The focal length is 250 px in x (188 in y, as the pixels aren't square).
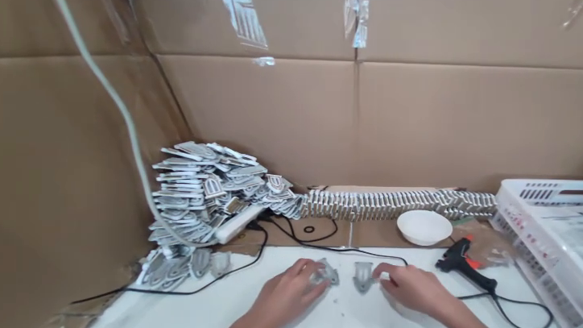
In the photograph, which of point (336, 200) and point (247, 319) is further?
point (336, 200)

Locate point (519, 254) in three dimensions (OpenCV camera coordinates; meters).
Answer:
(0.449, 0.241, 0.393)

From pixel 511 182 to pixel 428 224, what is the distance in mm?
232

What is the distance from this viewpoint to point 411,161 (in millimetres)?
552

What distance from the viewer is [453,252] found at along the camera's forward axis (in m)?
0.426

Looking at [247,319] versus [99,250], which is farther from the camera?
[99,250]

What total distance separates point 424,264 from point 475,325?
0.210m

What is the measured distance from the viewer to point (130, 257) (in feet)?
1.762

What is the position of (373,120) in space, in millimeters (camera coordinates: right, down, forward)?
(168, -122, 506)

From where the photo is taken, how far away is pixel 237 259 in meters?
0.549

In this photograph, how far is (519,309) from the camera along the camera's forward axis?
31.7 centimetres

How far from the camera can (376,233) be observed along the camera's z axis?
0.547 meters

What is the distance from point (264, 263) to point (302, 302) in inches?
6.51

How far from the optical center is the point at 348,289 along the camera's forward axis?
42.9 centimetres

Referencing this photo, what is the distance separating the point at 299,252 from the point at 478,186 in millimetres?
492

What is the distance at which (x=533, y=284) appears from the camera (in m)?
0.339

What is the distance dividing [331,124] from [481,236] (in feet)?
1.513

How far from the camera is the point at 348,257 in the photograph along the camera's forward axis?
0.497 metres

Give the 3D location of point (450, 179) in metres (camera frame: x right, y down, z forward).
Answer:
(0.396, 0.050, 0.559)

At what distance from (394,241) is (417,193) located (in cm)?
16.9
